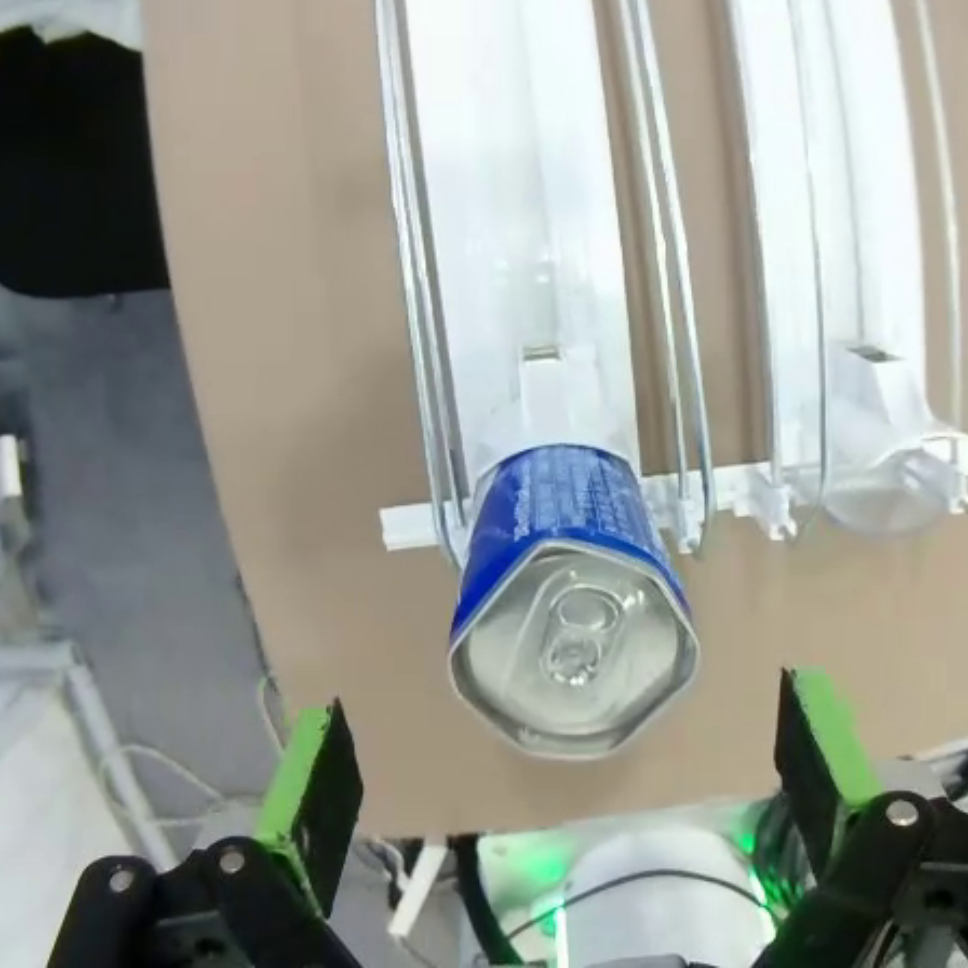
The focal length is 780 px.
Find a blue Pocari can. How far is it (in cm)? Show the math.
Location: (571, 634)
Edges: (459, 601), (686, 601)
Size in the image = 686 - 459 = 227 px
Real size ≈ 4.7 cm
Depth = focal length * real size / size in the image = 780 * 4.7 / 227 = 16.1 cm
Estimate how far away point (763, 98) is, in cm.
24.8
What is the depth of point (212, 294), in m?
0.268
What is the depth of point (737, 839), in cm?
50.4
